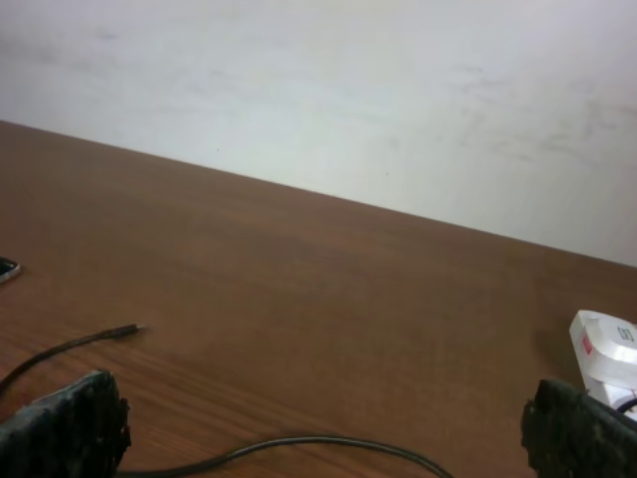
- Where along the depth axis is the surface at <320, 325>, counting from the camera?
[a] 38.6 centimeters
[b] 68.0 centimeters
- a
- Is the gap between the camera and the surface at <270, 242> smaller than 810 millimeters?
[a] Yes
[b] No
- a
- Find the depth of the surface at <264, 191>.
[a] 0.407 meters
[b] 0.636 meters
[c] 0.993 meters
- b
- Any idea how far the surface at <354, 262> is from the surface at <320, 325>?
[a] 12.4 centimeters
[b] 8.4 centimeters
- a
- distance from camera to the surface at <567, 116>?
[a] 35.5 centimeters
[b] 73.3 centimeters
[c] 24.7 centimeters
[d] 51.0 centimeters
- d
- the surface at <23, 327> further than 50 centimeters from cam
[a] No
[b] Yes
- a
